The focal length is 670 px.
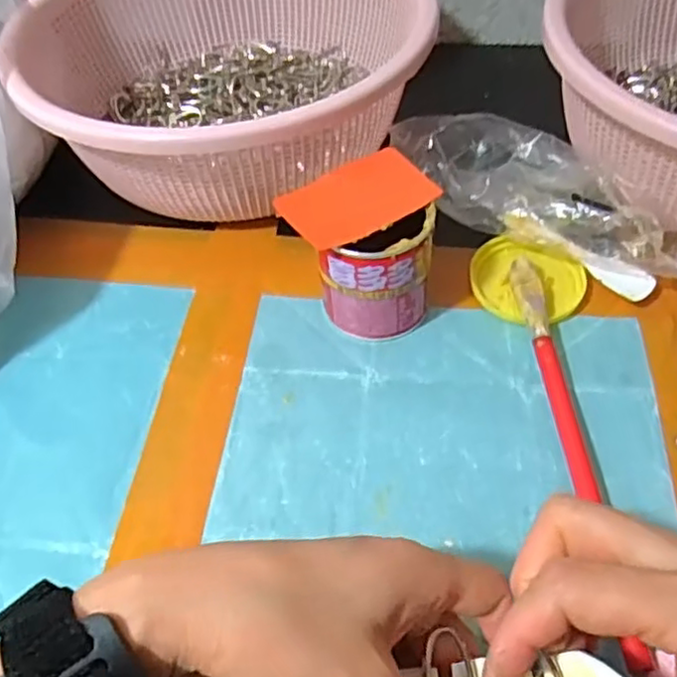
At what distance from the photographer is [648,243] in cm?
38.4

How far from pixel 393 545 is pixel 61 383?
23.6cm

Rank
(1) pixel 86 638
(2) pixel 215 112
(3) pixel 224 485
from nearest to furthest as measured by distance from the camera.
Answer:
1. (1) pixel 86 638
2. (3) pixel 224 485
3. (2) pixel 215 112

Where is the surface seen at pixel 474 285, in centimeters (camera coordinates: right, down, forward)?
(8.2, -3.2, 40.5)

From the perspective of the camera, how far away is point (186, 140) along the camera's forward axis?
0.403 m

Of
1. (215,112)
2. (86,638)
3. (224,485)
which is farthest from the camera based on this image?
(215,112)

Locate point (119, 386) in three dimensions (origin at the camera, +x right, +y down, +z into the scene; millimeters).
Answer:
(-122, 27, 373)

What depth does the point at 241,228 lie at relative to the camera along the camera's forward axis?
46.3cm

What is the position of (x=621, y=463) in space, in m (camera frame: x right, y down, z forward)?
(0.140, 0.062, 0.332)

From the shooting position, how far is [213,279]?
1.401ft

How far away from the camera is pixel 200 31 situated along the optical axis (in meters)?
0.578

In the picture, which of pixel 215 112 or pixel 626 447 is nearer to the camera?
pixel 626 447

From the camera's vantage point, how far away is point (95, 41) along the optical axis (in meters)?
0.554

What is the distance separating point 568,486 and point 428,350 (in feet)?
0.348

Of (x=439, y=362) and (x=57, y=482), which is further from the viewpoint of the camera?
(x=439, y=362)

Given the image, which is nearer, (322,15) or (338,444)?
(338,444)

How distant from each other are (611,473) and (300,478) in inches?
6.06

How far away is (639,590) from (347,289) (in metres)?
0.207

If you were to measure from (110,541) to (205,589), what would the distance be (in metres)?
0.148

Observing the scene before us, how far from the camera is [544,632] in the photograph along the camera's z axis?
8.30 inches

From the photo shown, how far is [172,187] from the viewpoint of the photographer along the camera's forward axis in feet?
1.449

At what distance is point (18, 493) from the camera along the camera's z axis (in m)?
0.338

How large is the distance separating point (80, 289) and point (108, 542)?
176 millimetres
